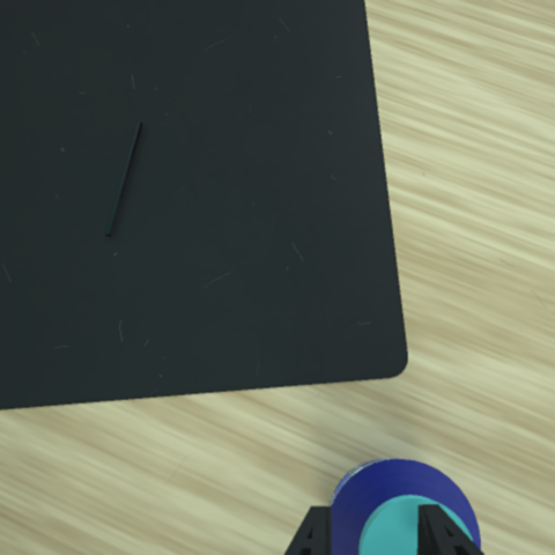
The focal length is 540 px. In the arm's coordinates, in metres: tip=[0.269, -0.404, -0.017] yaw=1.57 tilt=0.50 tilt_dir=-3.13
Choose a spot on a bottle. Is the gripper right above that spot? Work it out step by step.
Bottle: at (393, 515)
Where the gripper would land: (372, 527)
Gap right in the picture ~ 0.005 m
Gap up in the picture ~ 0.003 m
Picture right, in the arm's axes = (cos(yaw), sin(yaw)) = (cos(1.57), sin(1.57)) = (0.001, 1.000)
Picture up, in the arm's axes = (-sin(yaw), cos(yaw)) = (-1.000, 0.001)
Move = gap right * picture right + gap up * picture up = 0.005 * (0.001, 1.000) + 0.003 * (-1.000, 0.001) = (-0.003, 0.005) m
Goal = tip + move = (0.269, -0.404) + (-0.003, 0.005) = (0.266, -0.399) m
Distance to move = sqrt((-0.003)**2 + 0.005**2) = 0.006 m
Lined up (within 0.02 m)? 0.006 < 0.02, so yes
